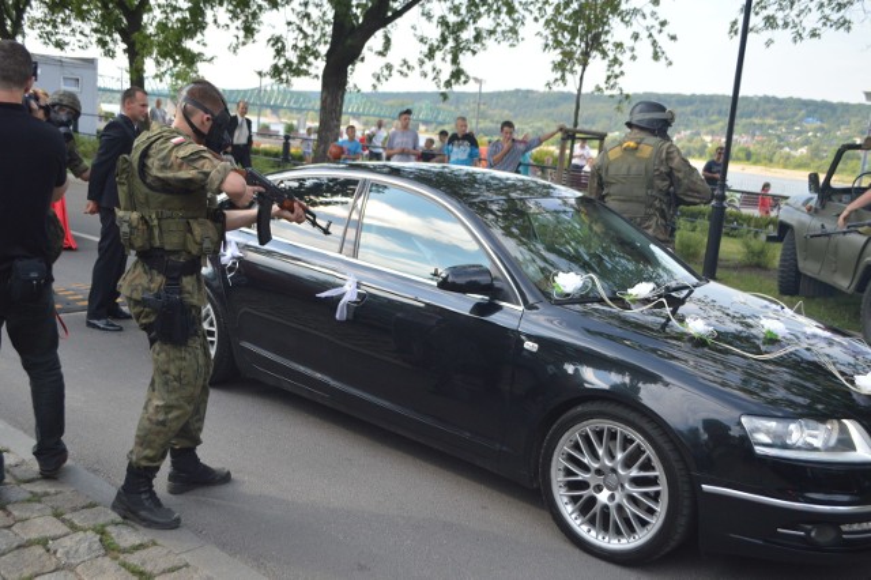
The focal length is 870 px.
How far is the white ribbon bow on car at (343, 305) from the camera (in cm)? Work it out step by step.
Edges: (318, 297), (354, 277)
Physical span ≈ 22.1 cm
Span in the image = √((354 − 318)² + (297 − 277)²) = 41 px
Depth = focal length × physical span / span in the image = 870 × 22.1 / 41 = 469.0 cm
